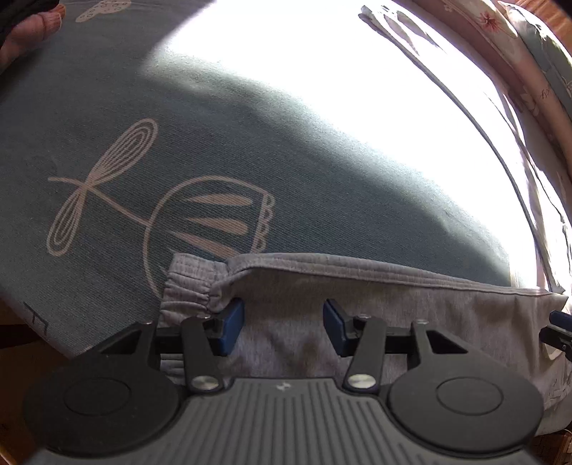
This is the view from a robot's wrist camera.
Q1. Identify whichever of pixel x=462, y=412 and pixel x=137, y=49 lies farther from the camera.
A1. Pixel x=137, y=49.

Q2. Pixel x=502, y=307: less than 0.1 m from camera? Answer yes or no.
A2. No.

Q3. Is pixel x=400, y=101 more than 0.1 m from where the picture was taken? Answer yes or no.
A3. Yes.

Q4. Pixel x=430, y=187 or pixel x=235, y=57: which one is nearer the camera?
A4. Pixel x=235, y=57.

Q5. Pixel x=502, y=307 and pixel x=400, y=101: distance?
A5. 0.250 m.

